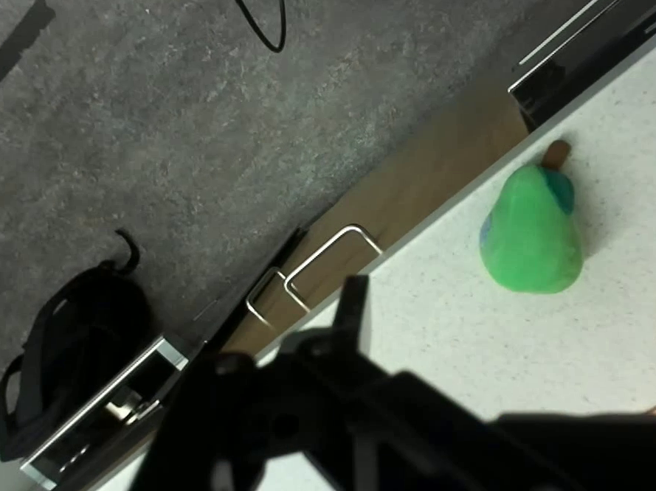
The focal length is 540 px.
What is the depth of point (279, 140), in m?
1.306
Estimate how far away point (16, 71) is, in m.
1.322
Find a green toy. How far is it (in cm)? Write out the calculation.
Pixel: (531, 248)
Endpoints: (521, 168), (536, 293)
Span in the image = √((536 − 521)² + (293 − 168)²) = 126 px
Real span ≈ 7.4 cm
Distance = focal length × real span / span in the image = 540 × 7.4 / 126 = 31.7 cm
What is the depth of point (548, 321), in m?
0.391
